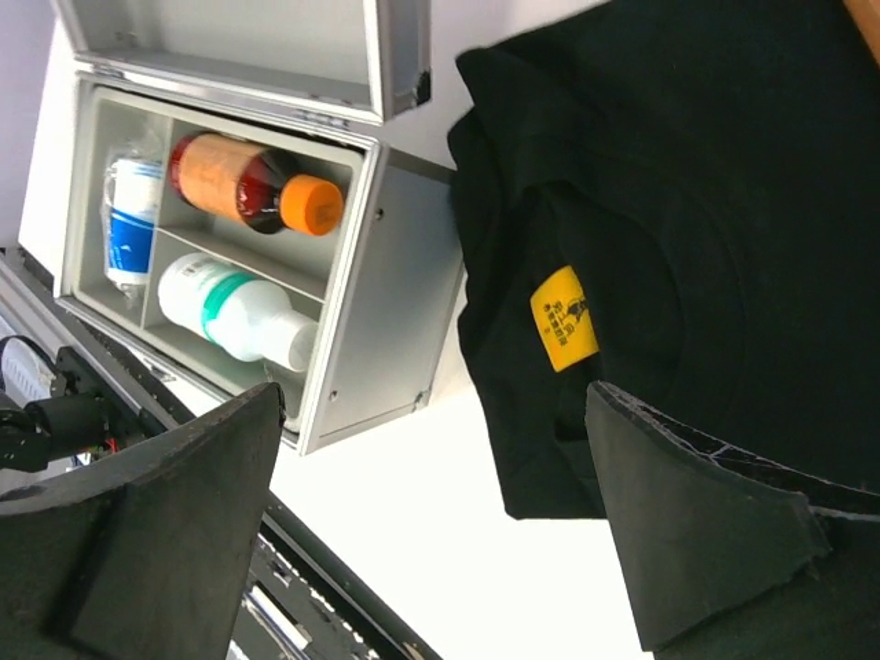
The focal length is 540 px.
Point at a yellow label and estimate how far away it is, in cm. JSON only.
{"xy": [560, 312], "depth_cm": 27.2}
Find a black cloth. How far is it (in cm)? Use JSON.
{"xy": [677, 150], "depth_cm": 25.2}
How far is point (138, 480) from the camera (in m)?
0.080
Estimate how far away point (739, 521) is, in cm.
7.5
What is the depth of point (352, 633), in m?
0.420
